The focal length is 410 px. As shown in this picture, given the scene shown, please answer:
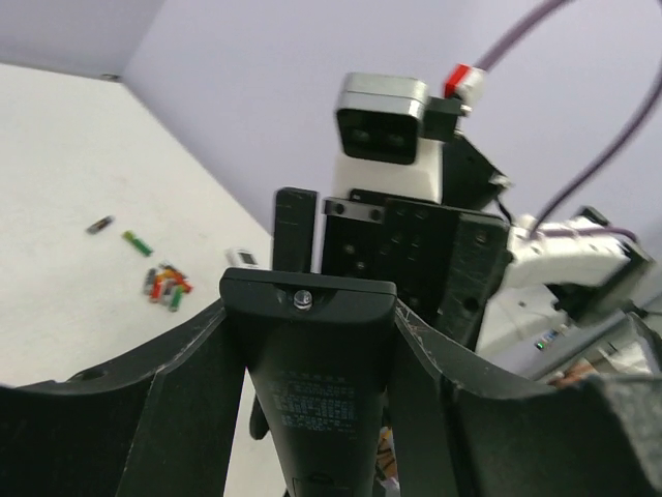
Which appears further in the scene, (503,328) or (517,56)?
(517,56)

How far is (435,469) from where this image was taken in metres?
0.075

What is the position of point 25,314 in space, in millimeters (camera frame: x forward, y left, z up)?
(375, 283, -57)

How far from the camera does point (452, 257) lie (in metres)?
0.197

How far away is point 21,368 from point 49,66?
61.2cm

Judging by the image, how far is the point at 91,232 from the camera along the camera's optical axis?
498 millimetres

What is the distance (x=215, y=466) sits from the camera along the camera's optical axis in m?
0.110

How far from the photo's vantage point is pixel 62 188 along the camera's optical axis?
0.515m

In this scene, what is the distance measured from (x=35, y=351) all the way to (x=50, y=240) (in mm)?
143

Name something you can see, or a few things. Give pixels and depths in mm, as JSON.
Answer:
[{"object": "black remote control", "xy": [326, 384], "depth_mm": 130}, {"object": "batteries", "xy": [167, 287], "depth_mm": 519}]

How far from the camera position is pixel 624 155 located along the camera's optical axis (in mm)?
684

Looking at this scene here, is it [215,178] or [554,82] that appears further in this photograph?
[215,178]

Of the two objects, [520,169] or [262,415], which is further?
[520,169]

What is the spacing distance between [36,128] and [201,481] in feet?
2.072

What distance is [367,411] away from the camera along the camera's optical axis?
0.140 meters

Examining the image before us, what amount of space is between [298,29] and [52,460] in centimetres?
82.6

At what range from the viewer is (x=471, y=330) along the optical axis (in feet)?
0.638

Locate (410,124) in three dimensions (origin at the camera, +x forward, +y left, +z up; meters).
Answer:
(0.188, -0.038, 0.059)
